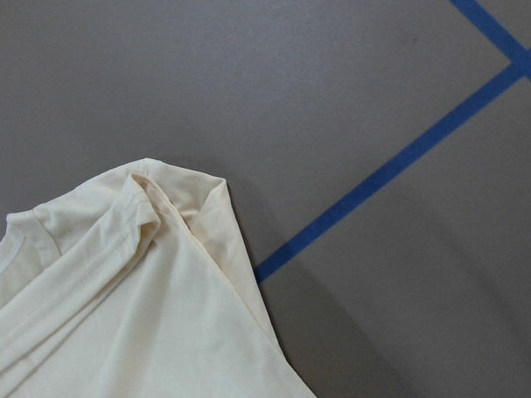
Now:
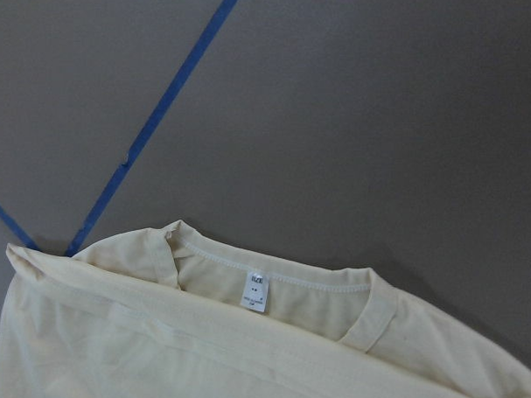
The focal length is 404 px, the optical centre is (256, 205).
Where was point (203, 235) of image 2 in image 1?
out of view
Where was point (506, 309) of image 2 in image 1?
out of view
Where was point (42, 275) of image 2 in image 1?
out of view
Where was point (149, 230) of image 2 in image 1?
out of view
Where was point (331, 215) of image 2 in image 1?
out of view
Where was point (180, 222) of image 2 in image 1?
out of view
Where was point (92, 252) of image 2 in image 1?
out of view
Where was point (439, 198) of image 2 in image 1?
out of view
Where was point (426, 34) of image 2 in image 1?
out of view
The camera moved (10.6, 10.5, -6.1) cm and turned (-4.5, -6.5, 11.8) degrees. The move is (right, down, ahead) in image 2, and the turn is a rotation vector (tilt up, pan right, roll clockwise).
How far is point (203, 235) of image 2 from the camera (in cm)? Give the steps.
In image 1: out of view, so can't triangulate
Estimated depth ≈ 31.2 cm
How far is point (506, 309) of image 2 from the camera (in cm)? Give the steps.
In image 1: out of view, so can't triangulate
Estimated depth ≈ 24.6 cm
